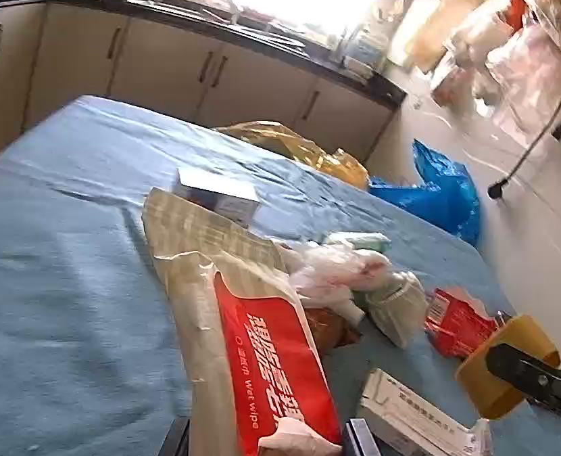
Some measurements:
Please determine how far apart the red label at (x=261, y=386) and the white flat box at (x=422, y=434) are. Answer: approximately 20.4 cm
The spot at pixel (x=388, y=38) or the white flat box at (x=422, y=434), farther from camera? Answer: the spot at pixel (x=388, y=38)
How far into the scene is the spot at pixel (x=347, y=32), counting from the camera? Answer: approximately 187.2 cm
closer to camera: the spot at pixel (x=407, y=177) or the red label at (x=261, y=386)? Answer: the red label at (x=261, y=386)
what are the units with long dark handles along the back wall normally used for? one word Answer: Storage
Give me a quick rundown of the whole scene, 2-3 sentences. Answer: A cluttered table covered in a blue cloth, with packets, small boxes and crumpled plastic on it. A beige packet with a red panel is in front, right by the gripper. Kitchen-style cabinets and a counter run along the back, and plastic bags hang on the wall at right.
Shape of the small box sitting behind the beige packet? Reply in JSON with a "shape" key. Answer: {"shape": "rectangular box"}
